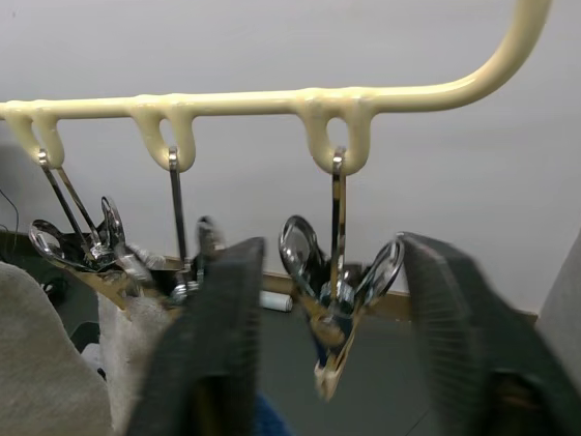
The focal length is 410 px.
Is pixel (361, 154) farther from the camera than pixel (189, 146), or is it the other way around?
a. pixel (361, 154)
b. pixel (189, 146)
Answer:
b.
Seen from the camera, which is farther off, pixel (554, 296) or pixel (303, 113)?
a. pixel (303, 113)
b. pixel (554, 296)
Answer:
b.
what is distance between pixel (361, 154) and pixel (325, 26)
a. 13.9 cm
b. 64.7 cm
c. 30.0 cm
Answer:
b.
Report the depth value at pixel (230, 316).
a. 7.1 cm
b. 13.3 cm
c. 3.7 cm
d. 2.0 cm
Answer:
a.
Let me know the depth of pixel (325, 26).
a. 68.9 cm
b. 137.5 cm
Answer:
a.
Camera distance of pixel (316, 10)?
a. 118.4 cm
b. 67.7 cm
Answer:
b.
How far do you reckon pixel (189, 146) is from pixel (316, 10)?
a. 62.8 cm
b. 104.9 cm
Answer:
a.
how far pixel (303, 113) from pixel (554, 296)
a. 20.5 cm
b. 44.3 cm
c. 96.0 cm
Answer:
c.
